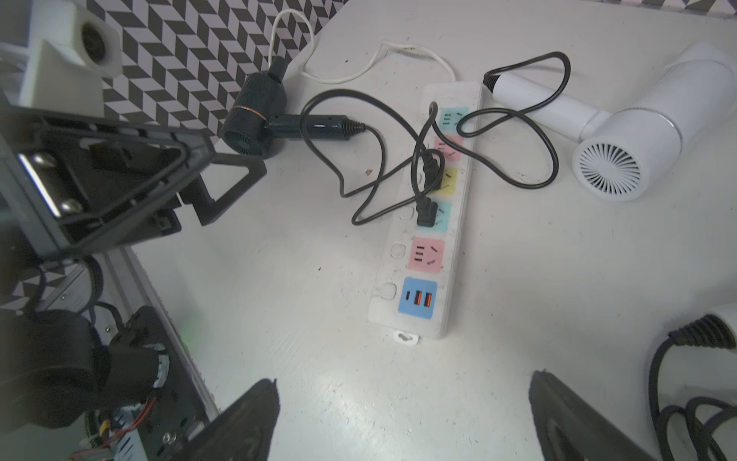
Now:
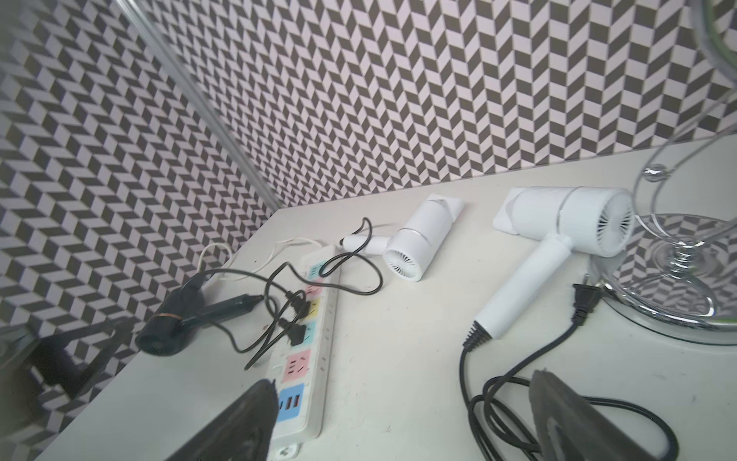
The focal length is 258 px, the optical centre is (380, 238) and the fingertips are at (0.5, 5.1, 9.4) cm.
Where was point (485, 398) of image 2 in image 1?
[686, 412]
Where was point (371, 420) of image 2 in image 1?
[510, 354]
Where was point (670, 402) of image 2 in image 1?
out of view
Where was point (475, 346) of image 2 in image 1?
[692, 344]
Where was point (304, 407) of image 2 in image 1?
[438, 312]
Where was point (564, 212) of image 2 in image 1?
out of view
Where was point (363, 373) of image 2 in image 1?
[505, 295]
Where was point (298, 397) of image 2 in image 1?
[430, 296]
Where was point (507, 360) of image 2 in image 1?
[723, 377]
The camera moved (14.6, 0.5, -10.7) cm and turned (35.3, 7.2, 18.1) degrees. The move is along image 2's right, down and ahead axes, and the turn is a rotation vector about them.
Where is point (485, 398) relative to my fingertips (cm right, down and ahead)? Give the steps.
In image 1: (686, 412)
Lens distortion: small
Corrected for the turn = (686, 412) rotated by (-35.3, -7.2, -18.1) degrees = (874, 539)
Shift in x = 874 - 485 = 389 px
Pixels from centre = 874 - 380 = 494 px
Depth = (focal length * move right - pixels from centre * move ahead) / shift = (258 * 14.6 - 494 * (-10.7)) / 389 = (3766.8 - (-5285.8)) / 389 = 9052.6 / 389 = 23.3 cm
Right of the camera ~ 9.4 cm
Down from the camera ~ 13.5 cm
From the fingertips = (right, down, depth) - fingertips = (9.4, 13.5, 23.3) - (0.5, 5.1, 9.4) = (8.9, 8.4, 13.9) cm
If I closed now, would that point be between the fingertips? no
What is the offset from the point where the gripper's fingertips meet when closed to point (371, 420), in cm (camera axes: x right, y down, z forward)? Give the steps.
In image 1: (510, 354)
Lens distortion: small
Corrected for the turn = (510, 354) rotated by (-35.3, -7.2, -18.1) degrees = (612, 548)
Shift in x = 612 - 371 = 241 px
Pixels from centre = 612 - 380 = 232 px
Depth = (focal length * move right - pixels from centre * move ahead) / shift = (258 * 14.6 - 232 * (-10.7)) / 241 = (3766.8 - (-2482.4)) / 241 = 6249.2 / 241 = 25.9 cm
Right of the camera ~ -1.0 cm
Down from the camera ~ 17.1 cm
From the fingertips = (right, down, depth) - fingertips = (-1.0, 17.1, 25.9) - (0.5, 5.1, 9.4) = (-1.5, 12.0, 16.5) cm
If I closed now, would that point be between the fingertips? no
